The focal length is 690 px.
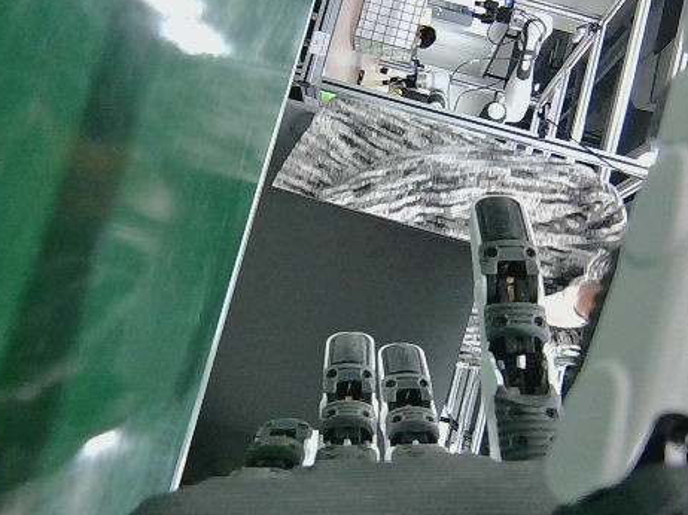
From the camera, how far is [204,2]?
12.3 centimetres

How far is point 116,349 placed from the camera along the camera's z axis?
128 millimetres

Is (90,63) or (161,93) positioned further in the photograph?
(161,93)

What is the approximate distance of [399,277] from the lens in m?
0.57

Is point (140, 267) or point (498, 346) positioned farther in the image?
point (498, 346)

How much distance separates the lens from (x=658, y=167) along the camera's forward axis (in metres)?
0.07

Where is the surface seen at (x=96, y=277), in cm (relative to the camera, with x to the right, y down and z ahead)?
(-3.8, 0.3, 10.6)

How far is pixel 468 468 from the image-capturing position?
9.3cm

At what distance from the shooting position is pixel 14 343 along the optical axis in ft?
0.28

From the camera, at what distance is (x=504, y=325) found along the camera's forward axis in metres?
0.18

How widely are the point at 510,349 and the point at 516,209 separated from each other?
0.157ft

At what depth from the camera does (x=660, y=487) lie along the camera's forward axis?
6.4cm

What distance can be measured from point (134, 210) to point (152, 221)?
0.43 inches

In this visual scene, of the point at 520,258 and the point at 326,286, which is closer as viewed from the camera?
the point at 520,258

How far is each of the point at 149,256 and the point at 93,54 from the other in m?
0.05

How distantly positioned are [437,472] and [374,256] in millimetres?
479

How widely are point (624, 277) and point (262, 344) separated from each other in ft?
1.69

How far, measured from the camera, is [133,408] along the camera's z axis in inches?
5.90

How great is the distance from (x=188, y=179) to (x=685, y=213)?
0.333 feet

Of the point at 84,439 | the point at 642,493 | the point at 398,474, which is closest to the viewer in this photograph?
the point at 642,493

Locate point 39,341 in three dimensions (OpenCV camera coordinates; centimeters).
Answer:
(-4.0, 1.1, 9.2)

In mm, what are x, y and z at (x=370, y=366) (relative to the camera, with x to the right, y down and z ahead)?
(9, 36, 224)

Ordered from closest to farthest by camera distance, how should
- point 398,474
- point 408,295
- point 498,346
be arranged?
point 398,474
point 498,346
point 408,295
